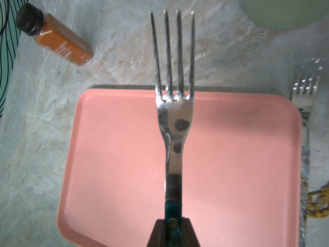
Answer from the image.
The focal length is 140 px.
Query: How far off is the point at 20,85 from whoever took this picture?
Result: Approximately 330mm.
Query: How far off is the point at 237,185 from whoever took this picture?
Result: Approximately 191mm.
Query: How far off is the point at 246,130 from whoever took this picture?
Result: Approximately 185mm.
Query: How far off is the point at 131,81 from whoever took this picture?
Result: Approximately 237mm.
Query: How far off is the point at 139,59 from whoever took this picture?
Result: Approximately 232mm.
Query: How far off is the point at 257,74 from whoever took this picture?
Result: Approximately 179mm.
